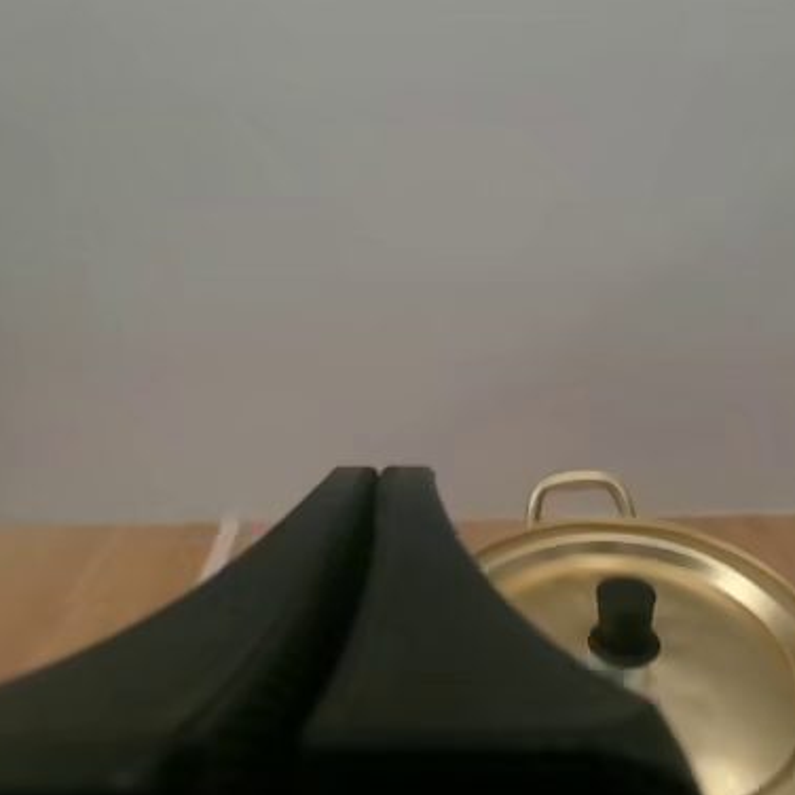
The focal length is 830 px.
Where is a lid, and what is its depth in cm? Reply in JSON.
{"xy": [747, 677], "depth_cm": 30.6}
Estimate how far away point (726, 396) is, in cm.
50.7
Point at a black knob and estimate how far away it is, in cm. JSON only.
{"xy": [626, 641], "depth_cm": 30.8}
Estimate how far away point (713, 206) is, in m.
0.463
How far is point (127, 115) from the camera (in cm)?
44.2
